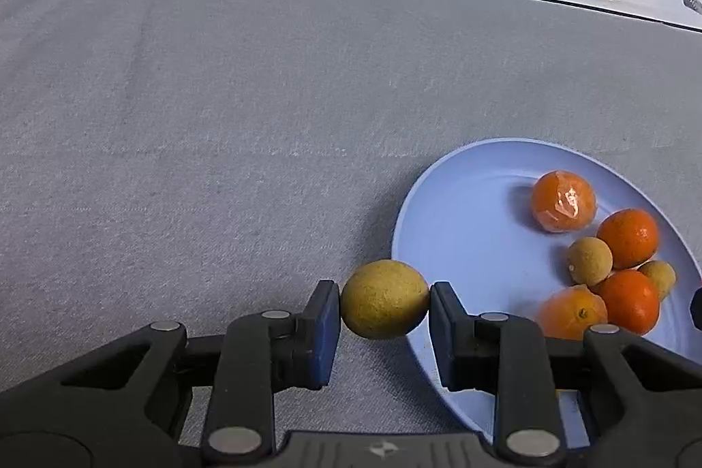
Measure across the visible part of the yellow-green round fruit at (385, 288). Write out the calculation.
Real size ≈ 2.3 cm
Endpoints: (385, 259), (385, 339)
Apparent size = 339 - 259 = 80 px
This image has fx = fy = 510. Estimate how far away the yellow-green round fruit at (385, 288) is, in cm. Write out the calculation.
Distance = focal length * real size / apparent size = 510 * 2.3 / 80 = 14.7 cm
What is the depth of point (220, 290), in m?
0.22
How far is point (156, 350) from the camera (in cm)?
8.2
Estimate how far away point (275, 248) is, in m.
0.24
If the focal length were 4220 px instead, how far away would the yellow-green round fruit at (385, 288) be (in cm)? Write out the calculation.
Distance = focal length * real size / apparent size = 4220 * 2.3 / 80 = 121.3 cm
